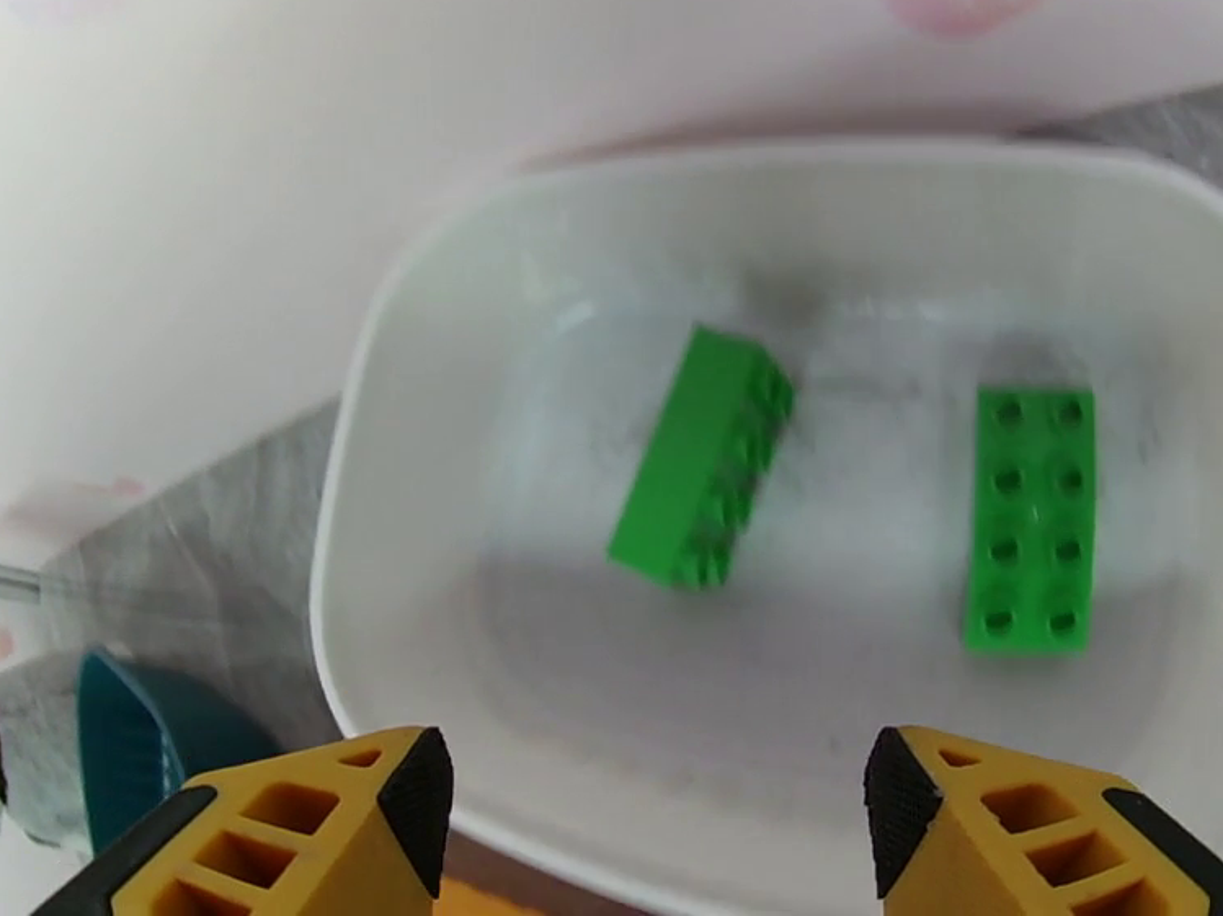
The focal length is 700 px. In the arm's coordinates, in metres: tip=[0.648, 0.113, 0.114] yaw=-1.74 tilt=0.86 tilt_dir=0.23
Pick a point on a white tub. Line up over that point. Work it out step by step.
White tub: pixel (391, 464)
Spot straight below the gripper: (803, 700)
Offset right in the image: about -0.106 m
Offset up in the image: about 0.066 m
Image right, in the arm's axes = (cos(yaw), sin(yaw)) = (cos(-1.74), sin(-1.74)) = (-0.168, -0.986)
Image up, in the arm's axes = (-sin(yaw), cos(yaw)) = (0.986, -0.168)
Move = offset right * image right + offset up * image up = -0.106 * (-0.168, -0.986) + 0.066 * (0.986, -0.168) = (0.083, 0.093) m
Target = tip + move = (0.648, 0.113) + (0.083, 0.093) = (0.731, 0.206) m
Distance to move = sqrt(0.083^2 + 0.093^2) = 0.125 m
Lined up already (within 0.02 m)? 0.125 >= 0.02, so no
